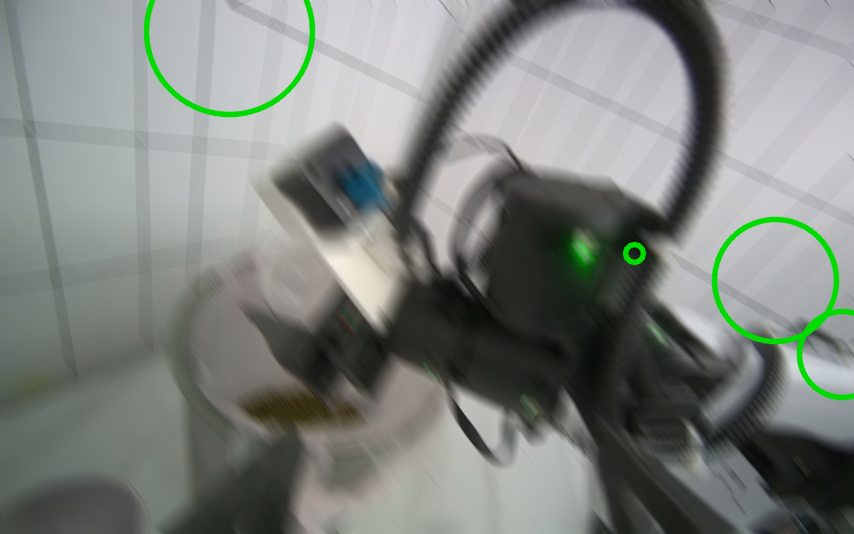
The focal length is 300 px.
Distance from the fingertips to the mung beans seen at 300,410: 0.400 m.
